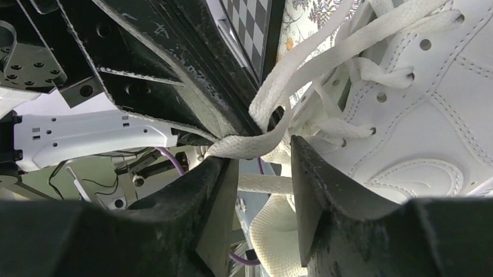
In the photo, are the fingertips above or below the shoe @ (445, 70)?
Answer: below
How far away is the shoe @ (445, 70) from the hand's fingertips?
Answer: 7.9 cm
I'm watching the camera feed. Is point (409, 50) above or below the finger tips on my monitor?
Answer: above
